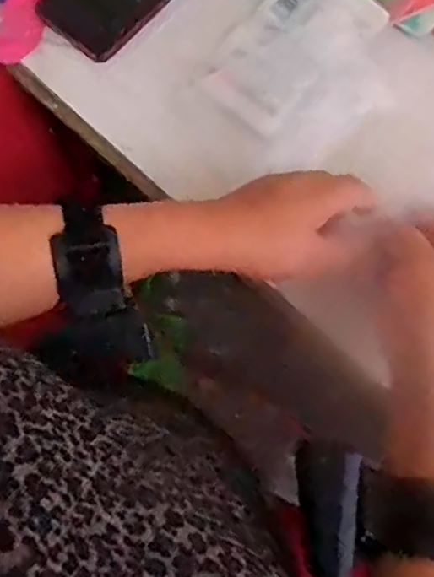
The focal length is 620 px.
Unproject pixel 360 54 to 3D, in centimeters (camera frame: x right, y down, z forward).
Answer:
(10.8, -17.7, 45.9)

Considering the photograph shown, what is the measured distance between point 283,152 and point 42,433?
28.7cm

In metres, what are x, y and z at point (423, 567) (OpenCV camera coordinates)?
(0.098, 0.131, 0.317)

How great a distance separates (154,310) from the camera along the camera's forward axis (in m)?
0.354

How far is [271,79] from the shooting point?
45.1 centimetres

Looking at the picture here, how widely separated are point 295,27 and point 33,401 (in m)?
0.356

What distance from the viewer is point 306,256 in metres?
0.365

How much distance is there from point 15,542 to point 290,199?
0.245m

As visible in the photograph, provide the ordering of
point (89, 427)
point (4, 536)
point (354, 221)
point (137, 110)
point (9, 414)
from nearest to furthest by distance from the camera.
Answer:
1. point (4, 536)
2. point (9, 414)
3. point (89, 427)
4. point (354, 221)
5. point (137, 110)

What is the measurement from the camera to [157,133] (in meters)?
0.439

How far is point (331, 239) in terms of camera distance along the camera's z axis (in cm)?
36.9

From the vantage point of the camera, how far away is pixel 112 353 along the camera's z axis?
0.352m

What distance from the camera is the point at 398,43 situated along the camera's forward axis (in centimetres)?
46.0

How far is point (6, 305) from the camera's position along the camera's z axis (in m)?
0.327

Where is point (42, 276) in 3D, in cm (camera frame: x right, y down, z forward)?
(-9.5, -0.7, 33.5)

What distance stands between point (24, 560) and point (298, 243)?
23.3 cm

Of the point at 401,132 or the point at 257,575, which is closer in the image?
the point at 257,575

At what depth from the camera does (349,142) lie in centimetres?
44.7

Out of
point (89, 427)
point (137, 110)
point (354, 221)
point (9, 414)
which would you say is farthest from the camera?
point (137, 110)

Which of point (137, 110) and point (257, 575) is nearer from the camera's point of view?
point (257, 575)

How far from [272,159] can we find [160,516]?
0.279 m

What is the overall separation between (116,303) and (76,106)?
0.604 ft

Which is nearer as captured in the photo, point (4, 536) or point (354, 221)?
point (4, 536)
